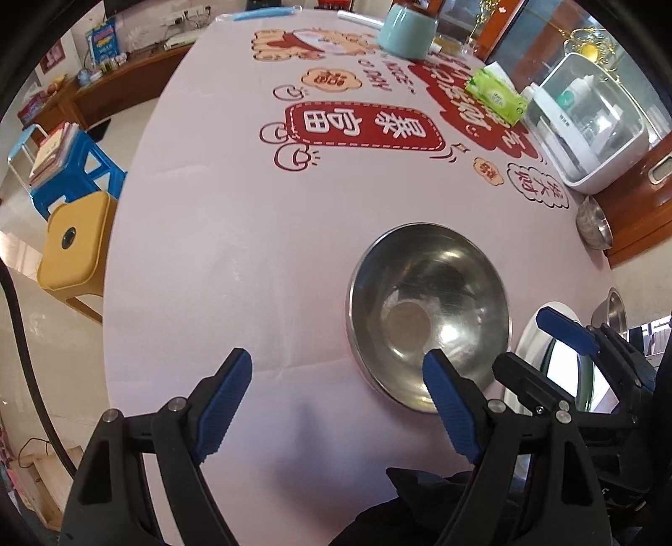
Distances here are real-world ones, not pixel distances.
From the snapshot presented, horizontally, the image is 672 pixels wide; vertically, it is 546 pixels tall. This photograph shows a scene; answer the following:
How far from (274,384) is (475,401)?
0.144m

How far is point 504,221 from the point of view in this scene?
273 mm

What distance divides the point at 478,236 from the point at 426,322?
0.460 feet

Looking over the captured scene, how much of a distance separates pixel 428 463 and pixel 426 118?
1.391 ft

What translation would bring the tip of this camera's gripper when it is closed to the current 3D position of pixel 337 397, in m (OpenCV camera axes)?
(0.002, 0.051, 0.053)

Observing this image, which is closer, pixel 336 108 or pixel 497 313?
pixel 497 313

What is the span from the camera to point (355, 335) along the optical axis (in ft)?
0.435

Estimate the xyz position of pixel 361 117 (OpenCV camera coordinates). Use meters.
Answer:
(0.034, -0.213, 0.278)

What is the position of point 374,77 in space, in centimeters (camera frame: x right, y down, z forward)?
(6.5, -34.2, 32.1)

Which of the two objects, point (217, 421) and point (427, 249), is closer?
point (217, 421)

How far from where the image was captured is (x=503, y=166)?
0.313m

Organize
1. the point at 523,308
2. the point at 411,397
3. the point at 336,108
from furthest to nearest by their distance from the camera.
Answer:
the point at 336,108, the point at 523,308, the point at 411,397

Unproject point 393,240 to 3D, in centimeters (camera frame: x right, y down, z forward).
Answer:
(3.6, -2.7, 15.5)

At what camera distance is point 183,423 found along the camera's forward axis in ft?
0.210

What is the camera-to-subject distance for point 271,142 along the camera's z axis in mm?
242

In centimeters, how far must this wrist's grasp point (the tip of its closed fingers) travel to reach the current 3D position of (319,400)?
7.3

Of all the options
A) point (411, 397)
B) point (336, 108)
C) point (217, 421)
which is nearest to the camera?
point (217, 421)

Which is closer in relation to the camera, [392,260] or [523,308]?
[392,260]

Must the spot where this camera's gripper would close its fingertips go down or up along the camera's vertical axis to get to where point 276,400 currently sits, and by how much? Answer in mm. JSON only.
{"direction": "down", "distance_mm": 51}

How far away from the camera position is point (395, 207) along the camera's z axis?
24.2 centimetres

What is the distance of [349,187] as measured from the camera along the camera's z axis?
0.786 ft

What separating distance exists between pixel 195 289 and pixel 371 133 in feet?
0.844

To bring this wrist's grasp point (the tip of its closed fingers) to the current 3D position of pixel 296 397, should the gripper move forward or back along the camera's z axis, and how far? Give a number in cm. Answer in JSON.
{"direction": "forward", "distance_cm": 4.8}

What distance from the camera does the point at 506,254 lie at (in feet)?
0.842

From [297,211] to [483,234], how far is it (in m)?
0.207

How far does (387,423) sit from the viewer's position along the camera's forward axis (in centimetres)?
18.3

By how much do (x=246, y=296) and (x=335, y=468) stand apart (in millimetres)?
154
